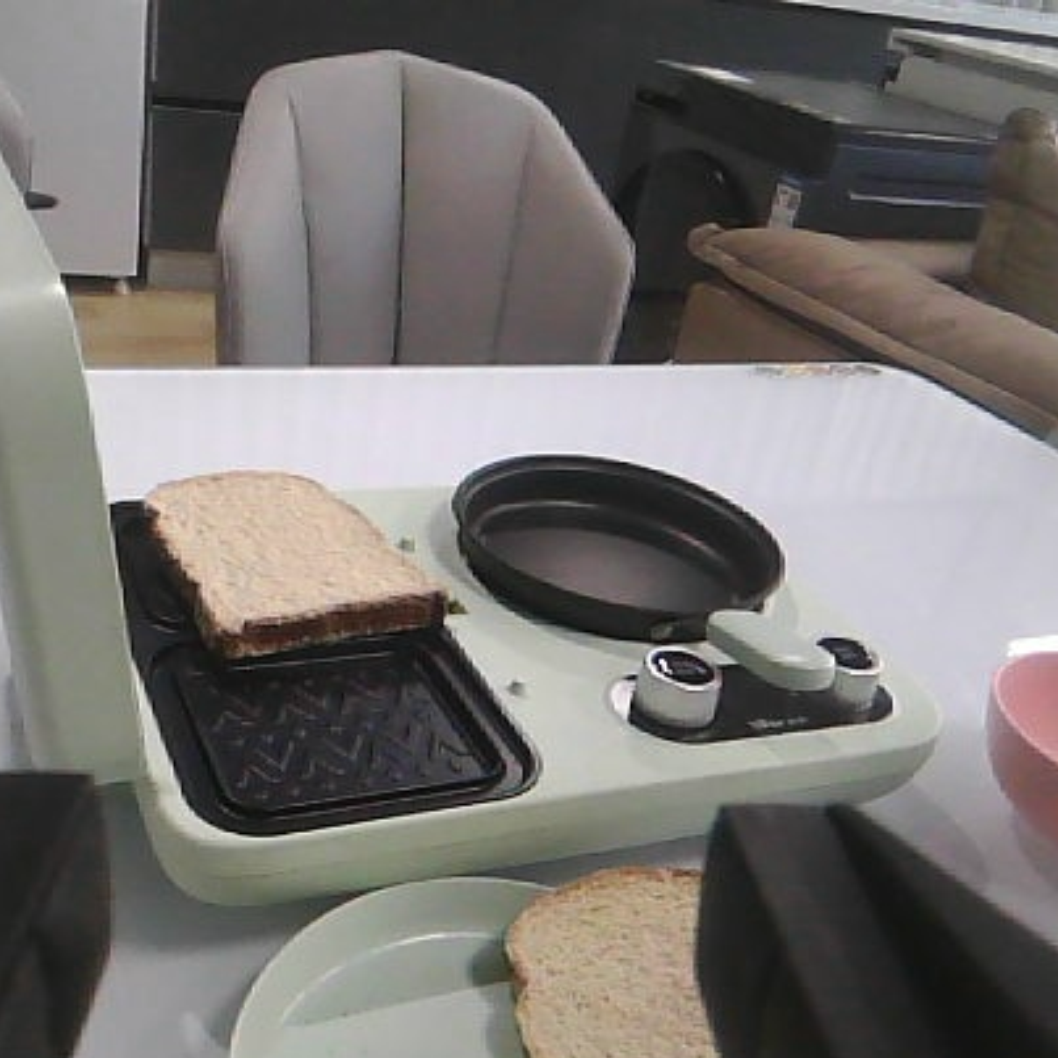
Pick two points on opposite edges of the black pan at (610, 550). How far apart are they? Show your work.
True size ≈ 15.8 cm
Edges: (453, 508), (774, 589)
Apparent size = √((774 - 453)² + (589 - 508)²) = 331 px
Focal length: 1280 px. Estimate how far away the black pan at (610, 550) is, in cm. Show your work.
Distance = focal length · true size / apparent size = 1280 · 15.8 / 331 = 61.1 cm
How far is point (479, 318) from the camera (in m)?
1.51
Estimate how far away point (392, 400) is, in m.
0.96
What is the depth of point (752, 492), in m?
0.90
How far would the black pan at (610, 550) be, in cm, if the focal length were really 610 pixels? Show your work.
Distance = focal length · true size / apparent size = 610 · 15.8 / 331 = 29.1 cm
